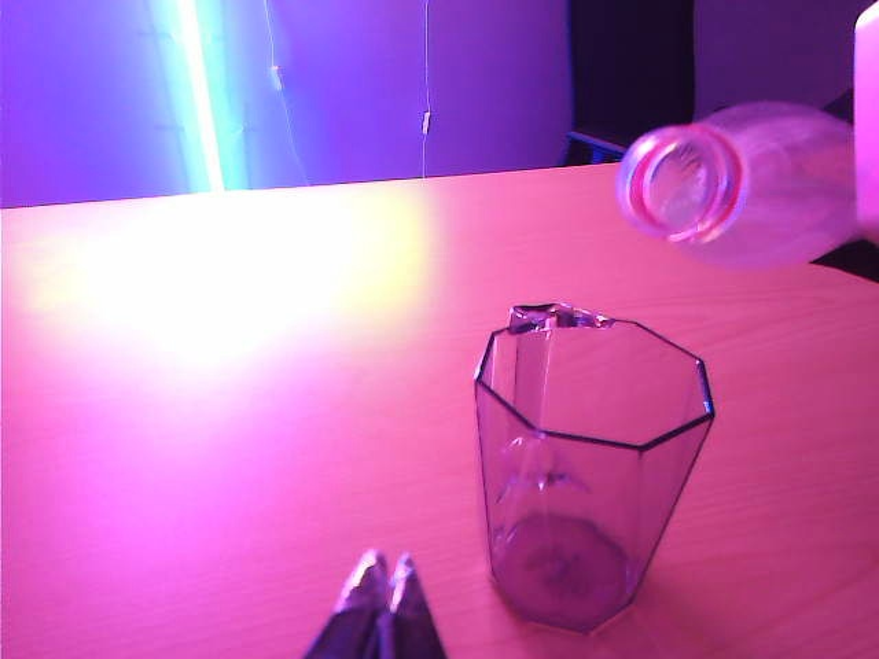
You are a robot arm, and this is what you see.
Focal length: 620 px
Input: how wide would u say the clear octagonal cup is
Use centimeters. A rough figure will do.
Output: 7
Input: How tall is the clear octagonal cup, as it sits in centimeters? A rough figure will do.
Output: 10
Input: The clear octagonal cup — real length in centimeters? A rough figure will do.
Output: 12
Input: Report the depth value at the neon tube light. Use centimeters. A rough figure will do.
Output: 161
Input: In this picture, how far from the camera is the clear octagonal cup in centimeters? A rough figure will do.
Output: 28
